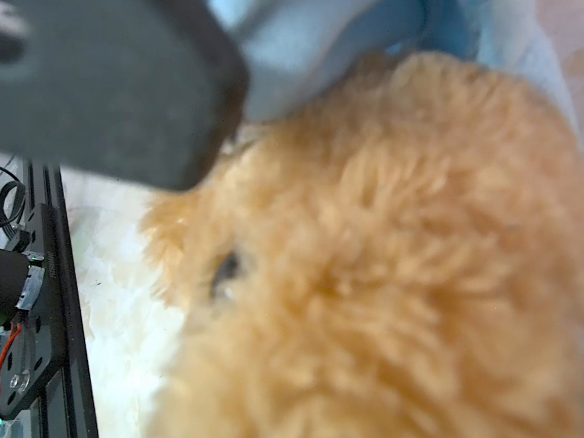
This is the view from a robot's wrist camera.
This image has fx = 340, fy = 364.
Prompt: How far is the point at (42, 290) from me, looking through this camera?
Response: 328 millimetres

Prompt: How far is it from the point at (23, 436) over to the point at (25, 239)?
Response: 179 millimetres

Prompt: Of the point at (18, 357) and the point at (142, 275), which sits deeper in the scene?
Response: the point at (18, 357)

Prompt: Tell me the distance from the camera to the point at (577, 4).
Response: 132 millimetres

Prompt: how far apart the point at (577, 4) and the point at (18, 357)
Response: 431 millimetres

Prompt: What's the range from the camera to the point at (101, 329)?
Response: 277 millimetres

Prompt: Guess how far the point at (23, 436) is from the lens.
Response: 282 millimetres

